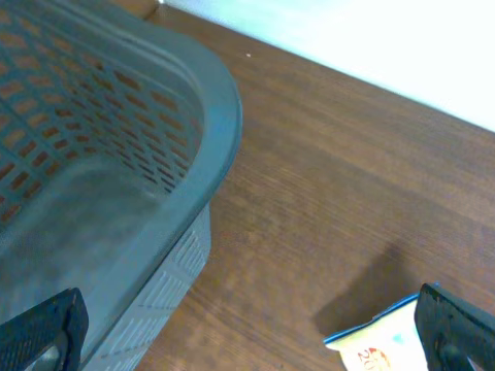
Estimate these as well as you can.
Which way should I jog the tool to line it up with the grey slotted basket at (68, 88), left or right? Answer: Left.
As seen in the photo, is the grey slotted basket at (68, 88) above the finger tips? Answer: Yes.
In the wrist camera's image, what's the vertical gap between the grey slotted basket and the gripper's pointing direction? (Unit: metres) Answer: Up by 0.014 metres.
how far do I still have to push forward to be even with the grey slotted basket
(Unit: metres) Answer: 0.270 metres.
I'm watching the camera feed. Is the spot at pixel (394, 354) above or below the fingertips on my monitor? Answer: Below.
